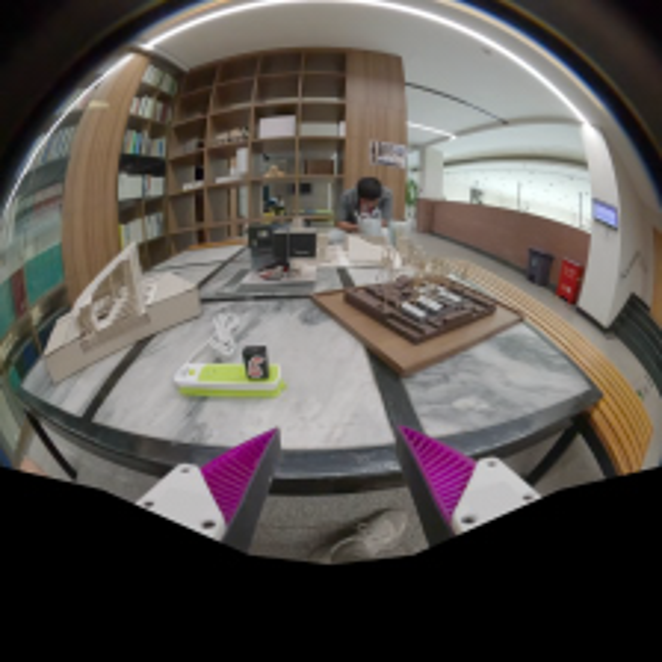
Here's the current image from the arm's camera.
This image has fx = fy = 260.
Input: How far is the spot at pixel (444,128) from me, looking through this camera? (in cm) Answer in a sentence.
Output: That's 446.8cm.
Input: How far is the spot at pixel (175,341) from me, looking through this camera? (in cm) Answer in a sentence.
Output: That's 56.3cm.
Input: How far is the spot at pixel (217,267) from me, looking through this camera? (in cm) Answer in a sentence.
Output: That's 119.7cm.
